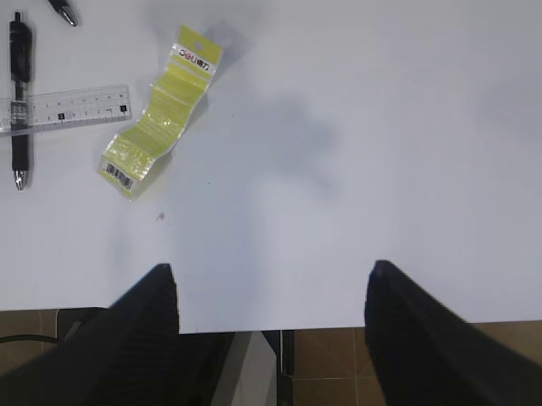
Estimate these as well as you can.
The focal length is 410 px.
Operator: How far are the gripper fingertips from the waste paper at (158, 123)?
A. 6.0 inches
B. 10.1 inches
Robot: B.
